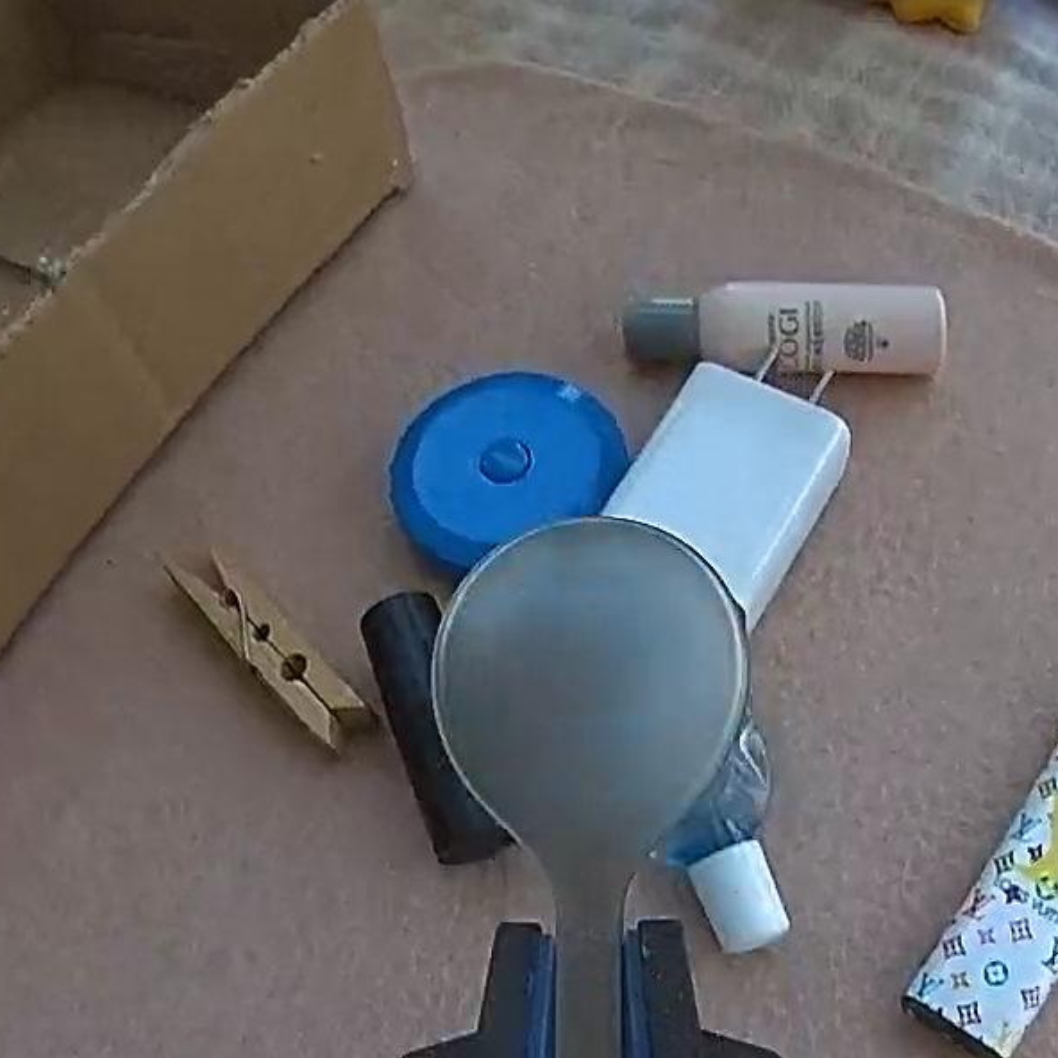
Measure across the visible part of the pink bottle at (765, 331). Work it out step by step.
Physical size ~ 7.2 cm
Edges: (622, 328), (946, 336)
Size in the image = sqrt((946 - 622)**2 + (336 - 328)**2) = 324 px
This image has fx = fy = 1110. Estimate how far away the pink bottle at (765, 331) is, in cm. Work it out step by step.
Depth = focal length * physical size / size in the image = 1110 * 7.2 / 324 = 24.7 cm
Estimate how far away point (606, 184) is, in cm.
27.5
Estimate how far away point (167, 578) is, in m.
0.236
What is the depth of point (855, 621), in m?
0.219
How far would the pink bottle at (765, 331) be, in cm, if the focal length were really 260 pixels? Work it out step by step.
Depth = focal length * physical size / size in the image = 260 * 7.2 / 324 = 5.8 cm
